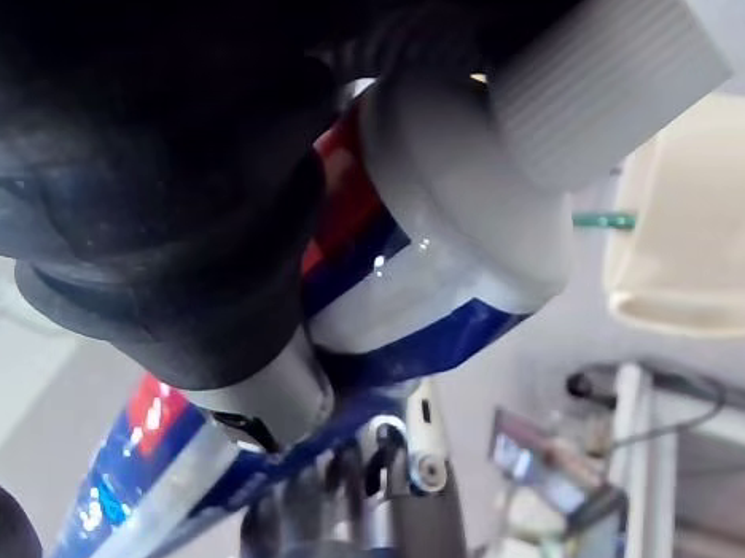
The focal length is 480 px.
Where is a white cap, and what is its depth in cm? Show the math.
Pixel: (629, 59)
Opposite edges: (557, 23), (647, 139)
Apparent span = sqrt((647 - 557)**2 + (139 - 23)**2) = 147 px
Real span ~ 2.1 cm
Distance = focal length * real span / apparent span = 480 * 2.1 / 147 = 6.9 cm
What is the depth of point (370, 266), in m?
0.086
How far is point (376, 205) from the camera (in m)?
0.081
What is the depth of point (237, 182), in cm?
6.2
